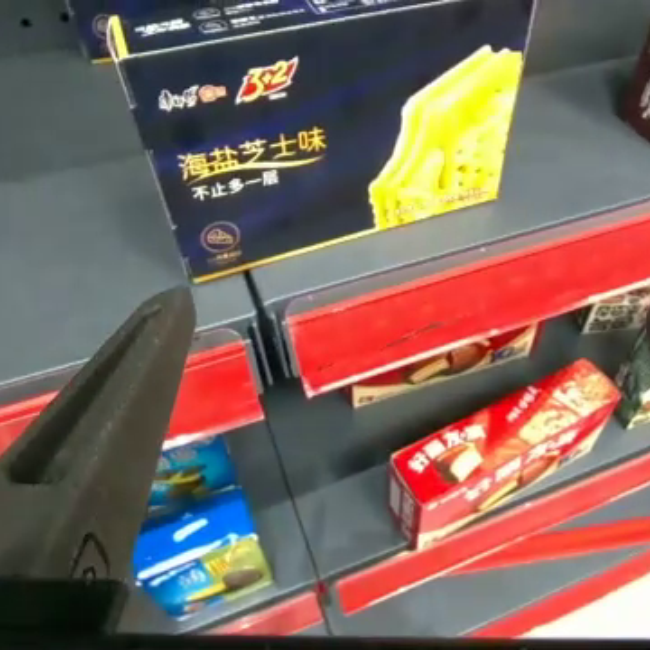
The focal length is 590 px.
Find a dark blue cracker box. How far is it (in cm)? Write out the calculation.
Location: (324, 107)
Edge pixels: (148, 151), (522, 57)
Apparent span = √((522 - 148)² + (151 - 57)²) = 386 px
True span ≈ 14.0 cm
Distance = focal length · true span / apparent span = 590 · 14.0 / 386 = 21.4 cm
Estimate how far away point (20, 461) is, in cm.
7.7
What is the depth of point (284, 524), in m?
0.564
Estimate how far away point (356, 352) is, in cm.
24.5
